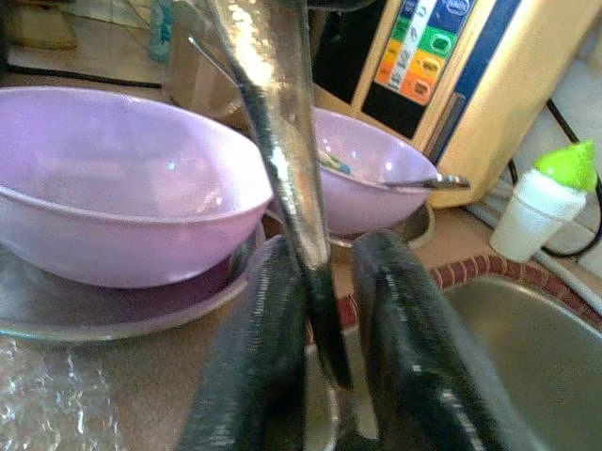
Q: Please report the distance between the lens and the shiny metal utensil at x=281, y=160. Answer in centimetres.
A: 6.7
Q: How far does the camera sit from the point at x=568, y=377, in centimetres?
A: 33.0
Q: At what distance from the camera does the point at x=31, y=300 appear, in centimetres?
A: 15.6
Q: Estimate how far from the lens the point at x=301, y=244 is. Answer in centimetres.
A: 7.1
